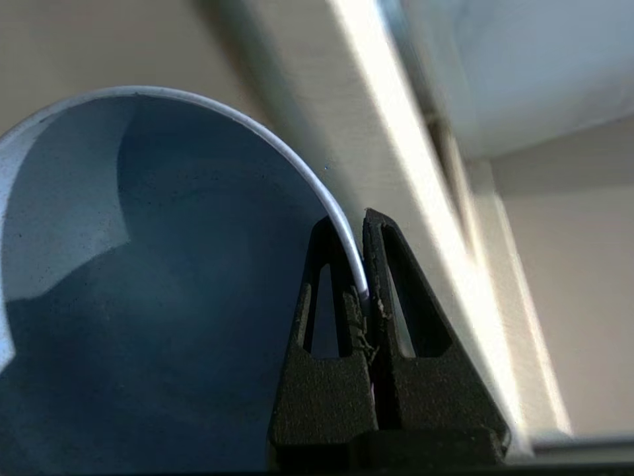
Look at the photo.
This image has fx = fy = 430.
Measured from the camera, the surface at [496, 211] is 68.0 cm away.
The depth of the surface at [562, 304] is 52.2 cm.
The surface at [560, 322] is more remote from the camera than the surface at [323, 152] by 31.7 cm.
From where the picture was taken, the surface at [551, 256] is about 57.7 cm away.
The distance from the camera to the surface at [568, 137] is 71.5 cm.
